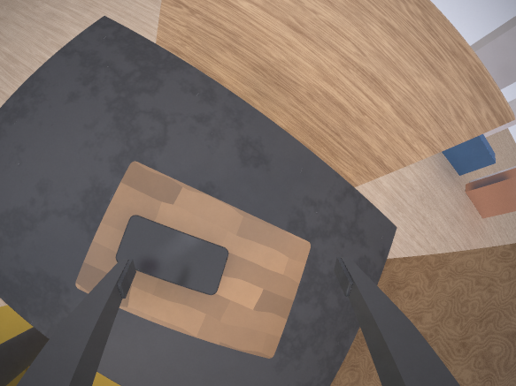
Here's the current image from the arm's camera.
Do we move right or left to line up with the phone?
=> Left.
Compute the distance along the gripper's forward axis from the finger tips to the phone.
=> ~20.7 centimeters.
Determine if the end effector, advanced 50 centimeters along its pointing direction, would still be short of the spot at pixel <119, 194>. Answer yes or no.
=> No.
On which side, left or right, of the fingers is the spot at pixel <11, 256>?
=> Left.
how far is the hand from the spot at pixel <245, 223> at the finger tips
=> ~30.3 centimeters.
